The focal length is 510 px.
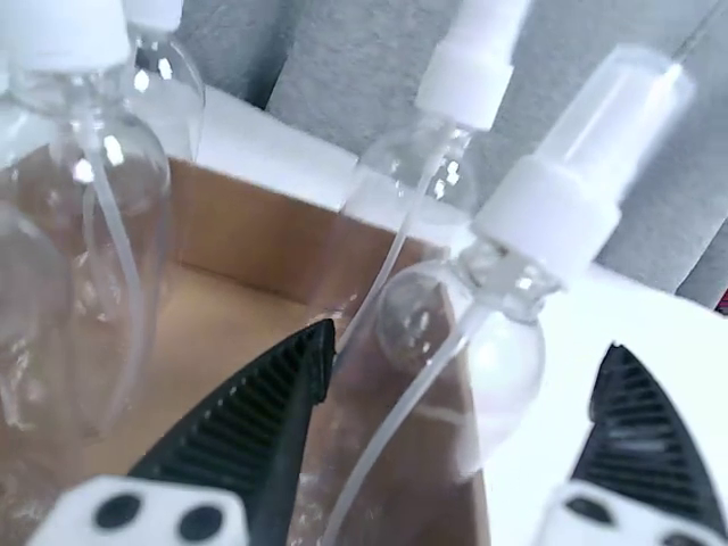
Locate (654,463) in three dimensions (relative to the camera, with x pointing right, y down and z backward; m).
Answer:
(0.046, 0.031, -0.084)

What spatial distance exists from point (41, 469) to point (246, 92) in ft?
0.934

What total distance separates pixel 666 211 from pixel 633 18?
117 mm

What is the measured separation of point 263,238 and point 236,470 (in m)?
0.144

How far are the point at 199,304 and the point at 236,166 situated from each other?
121 millimetres

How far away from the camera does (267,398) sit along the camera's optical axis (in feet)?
0.338

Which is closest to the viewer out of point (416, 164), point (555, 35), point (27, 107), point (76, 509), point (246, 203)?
point (76, 509)

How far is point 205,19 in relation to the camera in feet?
1.126

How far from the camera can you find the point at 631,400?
0.329ft

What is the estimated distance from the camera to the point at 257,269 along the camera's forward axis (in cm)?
22.9

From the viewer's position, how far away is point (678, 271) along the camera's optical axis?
0.335m

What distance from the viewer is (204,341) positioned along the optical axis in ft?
0.662

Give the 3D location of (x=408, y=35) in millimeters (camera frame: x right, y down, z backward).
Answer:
(20, -138, -299)

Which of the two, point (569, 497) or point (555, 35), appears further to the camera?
point (555, 35)

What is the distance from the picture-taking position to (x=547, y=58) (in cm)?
28.4

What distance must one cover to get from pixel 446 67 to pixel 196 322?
5.41 inches

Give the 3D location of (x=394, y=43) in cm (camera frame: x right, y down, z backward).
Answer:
(1.1, -13.6, -30.4)

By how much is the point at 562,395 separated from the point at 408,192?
0.471ft

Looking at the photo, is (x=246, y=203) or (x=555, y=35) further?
(x=555, y=35)

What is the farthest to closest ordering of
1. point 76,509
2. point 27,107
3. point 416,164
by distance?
point 416,164 > point 27,107 > point 76,509

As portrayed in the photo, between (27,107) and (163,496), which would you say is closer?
(163,496)

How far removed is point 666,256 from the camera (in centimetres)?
33.2

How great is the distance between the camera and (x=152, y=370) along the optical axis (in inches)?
7.34
